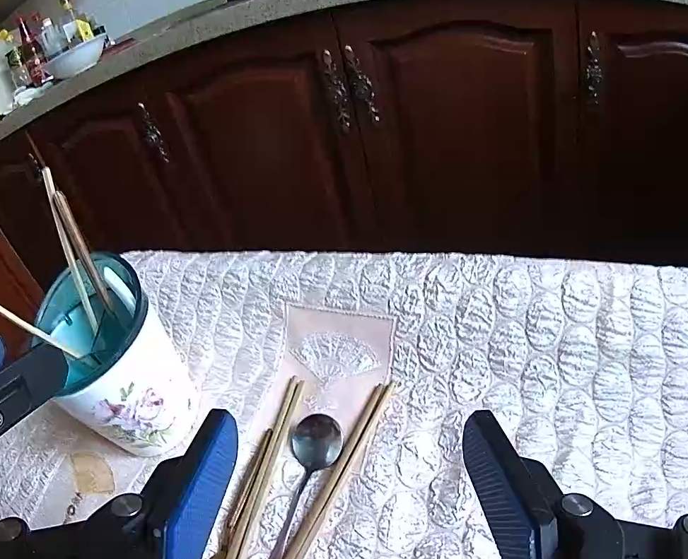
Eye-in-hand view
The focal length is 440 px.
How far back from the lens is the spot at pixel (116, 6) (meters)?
About 1.094m from the camera.
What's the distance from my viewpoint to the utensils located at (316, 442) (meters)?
The depth is 0.293m.
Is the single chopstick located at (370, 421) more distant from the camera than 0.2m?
yep
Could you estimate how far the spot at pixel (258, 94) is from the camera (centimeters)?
72.9cm, roughly.
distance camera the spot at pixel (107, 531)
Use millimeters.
That's 65mm.
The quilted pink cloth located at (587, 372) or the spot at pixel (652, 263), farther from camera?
The spot at pixel (652, 263) lies farther out.
